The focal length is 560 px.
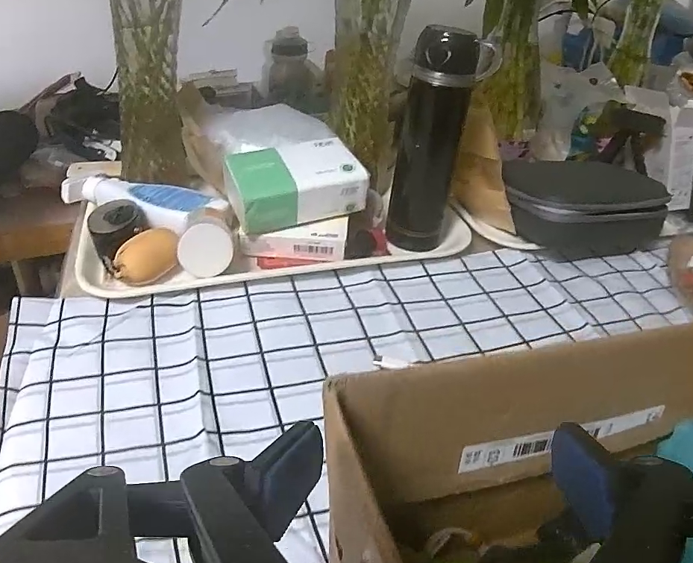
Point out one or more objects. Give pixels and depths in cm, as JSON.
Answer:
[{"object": "cream tray", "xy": [93, 279], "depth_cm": 51.0}, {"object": "grey zip case", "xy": [585, 212], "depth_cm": 56.3}, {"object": "black flask", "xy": [429, 145], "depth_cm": 54.1}, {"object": "black-and-white checked cloth", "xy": [160, 376], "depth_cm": 42.6}, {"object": "open cardboard box", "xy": [518, 406], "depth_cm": 23.4}]

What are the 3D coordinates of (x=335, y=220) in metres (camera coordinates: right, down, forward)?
(-0.012, -0.063, 0.571)

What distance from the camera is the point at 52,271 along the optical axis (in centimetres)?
84.5

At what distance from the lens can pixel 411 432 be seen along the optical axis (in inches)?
8.85

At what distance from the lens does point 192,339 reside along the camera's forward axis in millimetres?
463

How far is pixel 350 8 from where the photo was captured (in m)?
0.581

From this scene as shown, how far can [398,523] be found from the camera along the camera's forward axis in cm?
25.4

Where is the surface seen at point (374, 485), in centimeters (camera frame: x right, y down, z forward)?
(1.1, 9.0, 23.5)

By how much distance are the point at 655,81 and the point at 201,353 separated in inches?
31.99

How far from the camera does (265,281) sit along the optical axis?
53.8 centimetres

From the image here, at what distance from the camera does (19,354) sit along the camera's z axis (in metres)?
0.425

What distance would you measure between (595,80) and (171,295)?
0.696 metres

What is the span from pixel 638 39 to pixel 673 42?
1.727 feet

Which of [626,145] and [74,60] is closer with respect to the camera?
[626,145]

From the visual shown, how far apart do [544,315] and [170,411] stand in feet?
1.176

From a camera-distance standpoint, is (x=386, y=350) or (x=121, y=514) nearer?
(x=121, y=514)

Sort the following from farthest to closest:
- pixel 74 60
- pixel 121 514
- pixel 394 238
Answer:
pixel 74 60
pixel 394 238
pixel 121 514

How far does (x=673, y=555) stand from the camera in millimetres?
60
